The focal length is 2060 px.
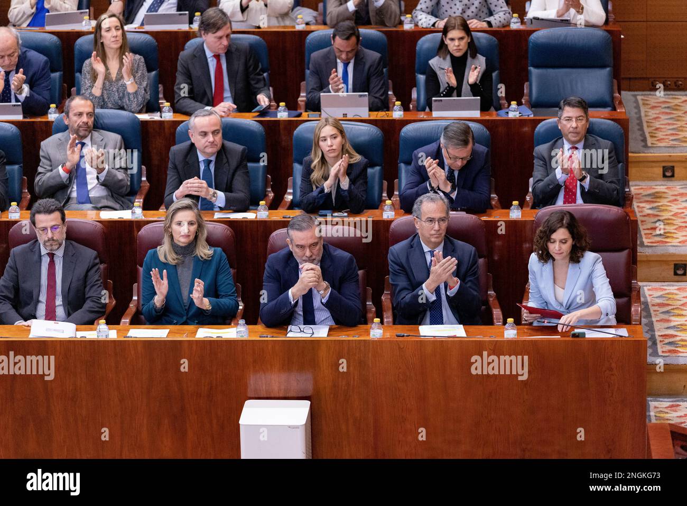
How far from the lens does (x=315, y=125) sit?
9062 mm

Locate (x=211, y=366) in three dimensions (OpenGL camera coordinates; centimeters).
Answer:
(-42, -36, -649)

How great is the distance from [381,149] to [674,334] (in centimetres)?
157

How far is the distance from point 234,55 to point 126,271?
2.22 meters

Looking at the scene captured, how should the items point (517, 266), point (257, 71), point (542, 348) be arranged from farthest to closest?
point (257, 71)
point (517, 266)
point (542, 348)

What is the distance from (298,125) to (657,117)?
10.0ft

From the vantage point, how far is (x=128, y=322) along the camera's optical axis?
755cm

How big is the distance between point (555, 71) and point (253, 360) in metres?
4.37

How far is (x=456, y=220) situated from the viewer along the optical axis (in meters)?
7.80

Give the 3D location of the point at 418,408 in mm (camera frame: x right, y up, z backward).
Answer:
(235, -490, -6477)

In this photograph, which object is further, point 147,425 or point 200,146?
point 200,146

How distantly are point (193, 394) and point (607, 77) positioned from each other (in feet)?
14.7

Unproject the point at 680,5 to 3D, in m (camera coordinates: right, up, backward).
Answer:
(2.08, 1.52, -12.67)

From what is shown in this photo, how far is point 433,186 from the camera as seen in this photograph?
8.46 meters

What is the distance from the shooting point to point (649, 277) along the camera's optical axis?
9359 mm

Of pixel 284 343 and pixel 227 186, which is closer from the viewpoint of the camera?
pixel 284 343

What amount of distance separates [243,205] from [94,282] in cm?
110

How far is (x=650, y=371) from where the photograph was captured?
26.1 feet

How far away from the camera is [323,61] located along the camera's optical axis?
10.4m

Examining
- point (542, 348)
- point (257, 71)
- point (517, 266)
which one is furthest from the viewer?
point (257, 71)

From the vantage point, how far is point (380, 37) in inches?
420

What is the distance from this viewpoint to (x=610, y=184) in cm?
845

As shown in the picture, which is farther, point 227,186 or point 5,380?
point 227,186
